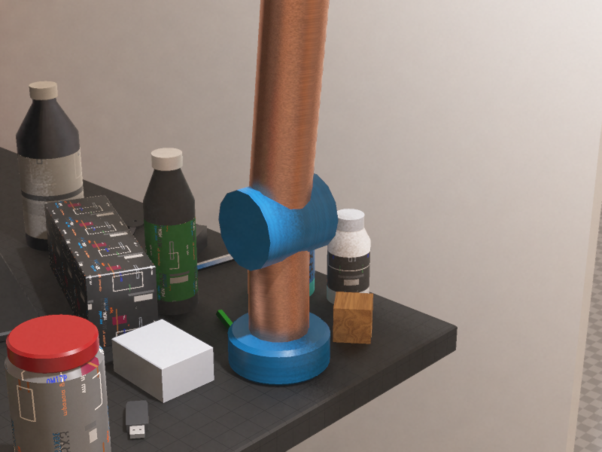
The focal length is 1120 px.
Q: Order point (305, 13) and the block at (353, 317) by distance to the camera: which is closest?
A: point (305, 13)
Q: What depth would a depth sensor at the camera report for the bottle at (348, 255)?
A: 1.117m
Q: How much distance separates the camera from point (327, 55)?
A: 1.437m
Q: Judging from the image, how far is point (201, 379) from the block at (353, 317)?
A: 0.161m
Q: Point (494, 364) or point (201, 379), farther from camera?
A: point (494, 364)
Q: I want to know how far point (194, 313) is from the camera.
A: 1.125m
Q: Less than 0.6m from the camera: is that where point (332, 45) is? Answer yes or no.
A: no
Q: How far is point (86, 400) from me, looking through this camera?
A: 0.806m
